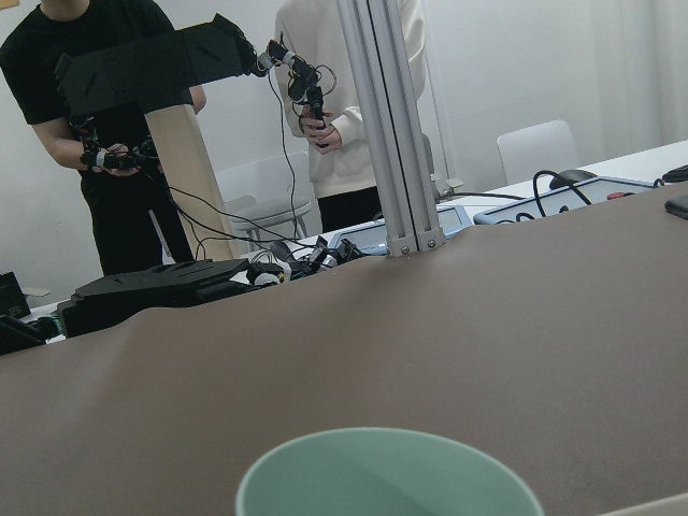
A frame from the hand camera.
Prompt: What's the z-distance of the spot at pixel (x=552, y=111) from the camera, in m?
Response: 2.452

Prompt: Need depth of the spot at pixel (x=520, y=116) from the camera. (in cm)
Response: 245.5

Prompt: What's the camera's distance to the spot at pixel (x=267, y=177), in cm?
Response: 239.0

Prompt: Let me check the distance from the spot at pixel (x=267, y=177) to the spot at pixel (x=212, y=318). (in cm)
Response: 188.7

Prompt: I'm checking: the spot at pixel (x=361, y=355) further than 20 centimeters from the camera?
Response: Yes

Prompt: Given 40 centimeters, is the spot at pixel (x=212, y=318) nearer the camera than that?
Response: No

